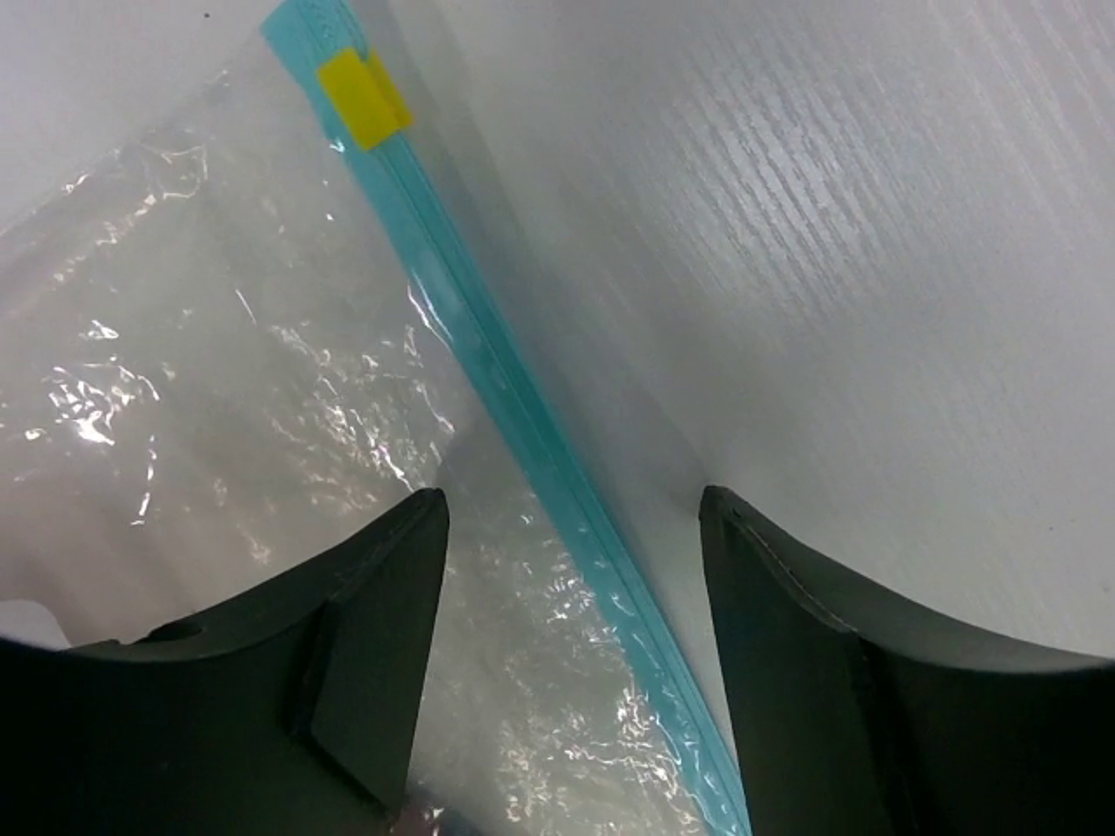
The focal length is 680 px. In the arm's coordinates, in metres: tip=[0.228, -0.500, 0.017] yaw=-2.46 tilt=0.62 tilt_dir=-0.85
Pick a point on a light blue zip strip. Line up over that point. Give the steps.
Light blue zip strip: pixel (307, 33)
Going straight down, the gripper lands at: (570, 506)
Error right in the image: about -0.048 m
Error up in the image: about 0.093 m
Image right, in the arm's axes = (cos(yaw), sin(yaw)) = (cos(-2.46), sin(-2.46)) = (-0.777, -0.630)
Image up, in the arm's axes = (-sin(yaw), cos(yaw)) = (0.630, -0.777)
Move = error right * image right + error up * image up = -0.048 * (-0.777, -0.630) + 0.093 * (0.630, -0.777) = (0.096, -0.042) m
New position = tip + move = (0.228, -0.500) + (0.096, -0.042) = (0.324, -0.542) m
Distance to move = sqrt(0.096^2 + (-0.042)^2) = 0.105 m
Already lined up (within 0.02 m)? 0.105 >= 0.02, so no
